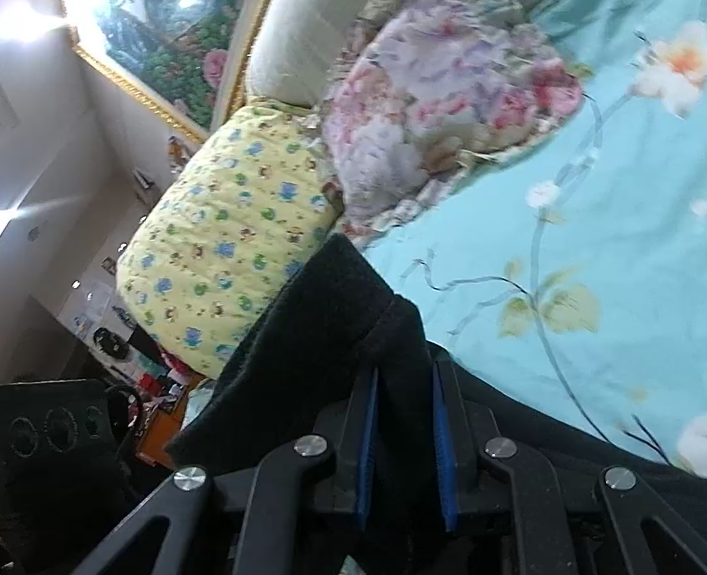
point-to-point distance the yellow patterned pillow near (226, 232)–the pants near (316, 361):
23.7 in
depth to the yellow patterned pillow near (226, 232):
27.2 in
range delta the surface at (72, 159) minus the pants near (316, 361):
75.9 in
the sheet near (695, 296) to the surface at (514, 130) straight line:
11.2 in
